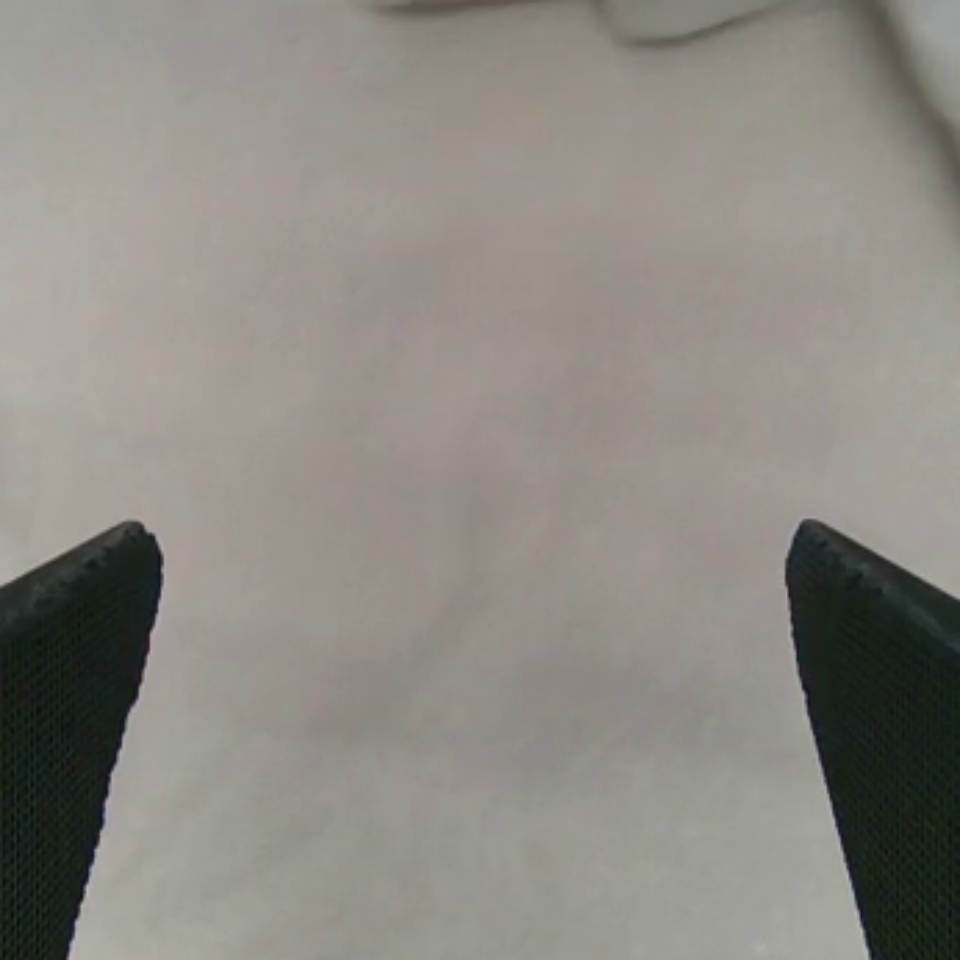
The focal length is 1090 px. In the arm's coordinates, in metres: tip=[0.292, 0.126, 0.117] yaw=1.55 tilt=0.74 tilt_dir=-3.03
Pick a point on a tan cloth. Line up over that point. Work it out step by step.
Tan cloth: pixel (37, 206)
Spot straight below the gripper: (526, 426)
Offset right in the image ≈ -0.115 m
Offset up in the image ≈ 0.051 m
Image right, in the arm's axes = (cos(yaw), sin(yaw)) = (cos(1.55), sin(1.55)) = (0.021, 1.000)
Image up, in the arm's axes = (-sin(yaw), cos(yaw)) = (-1.000, 0.021)
Move = offset right × image right + offset up × image up = -0.115 × (0.021, 1.000) + 0.051 × (-1.000, 0.021) = (-0.053, -0.114) m
Target = tip + move = (0.292, 0.126) + (-0.053, -0.114) = (0.239, 0.012) m
Length of the move = √((-0.053)² + (-0.114)²) = 0.126 m
Already lined up (within 0.02 m)? 0.126 ≥ 0.02, so no
